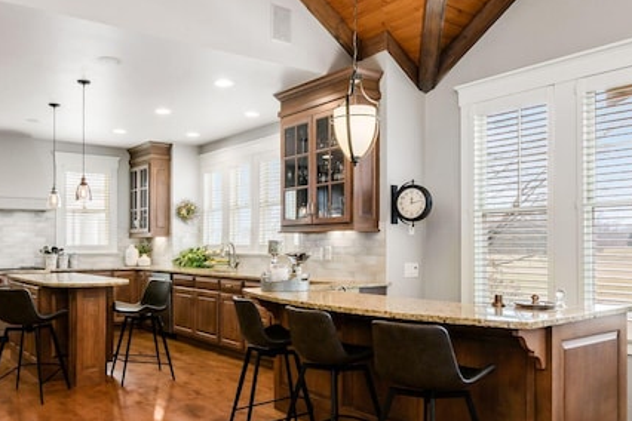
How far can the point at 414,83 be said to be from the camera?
5.40m

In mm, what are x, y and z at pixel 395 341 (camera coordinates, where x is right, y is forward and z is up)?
(347, 2572, -580)

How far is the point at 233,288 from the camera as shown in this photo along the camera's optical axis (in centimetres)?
616

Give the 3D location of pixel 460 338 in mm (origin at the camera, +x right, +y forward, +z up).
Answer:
(735, 3010, -658)

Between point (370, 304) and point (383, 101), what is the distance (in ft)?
8.14

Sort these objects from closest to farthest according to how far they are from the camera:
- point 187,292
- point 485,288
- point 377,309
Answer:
point 377,309 < point 485,288 < point 187,292

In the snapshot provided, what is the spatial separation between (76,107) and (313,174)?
2.88m

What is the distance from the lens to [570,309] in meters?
2.94

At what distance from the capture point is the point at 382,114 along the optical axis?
17.0 ft

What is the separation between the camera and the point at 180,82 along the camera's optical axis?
17.8 feet

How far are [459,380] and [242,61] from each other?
3299 millimetres

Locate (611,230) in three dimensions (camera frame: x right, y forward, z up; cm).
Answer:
(200, 413, -14)

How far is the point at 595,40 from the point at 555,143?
2.39ft

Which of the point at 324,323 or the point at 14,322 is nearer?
the point at 324,323

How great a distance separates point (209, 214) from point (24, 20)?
4.74m

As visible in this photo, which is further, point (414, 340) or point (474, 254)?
point (474, 254)

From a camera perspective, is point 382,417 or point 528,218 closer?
point 382,417

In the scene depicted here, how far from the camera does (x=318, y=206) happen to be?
17.7 feet

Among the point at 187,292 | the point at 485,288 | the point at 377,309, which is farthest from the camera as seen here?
the point at 187,292

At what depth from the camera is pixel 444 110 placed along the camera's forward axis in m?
5.28

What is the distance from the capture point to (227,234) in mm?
7969

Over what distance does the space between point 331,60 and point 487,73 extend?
1.33m

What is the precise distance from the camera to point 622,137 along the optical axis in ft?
13.5
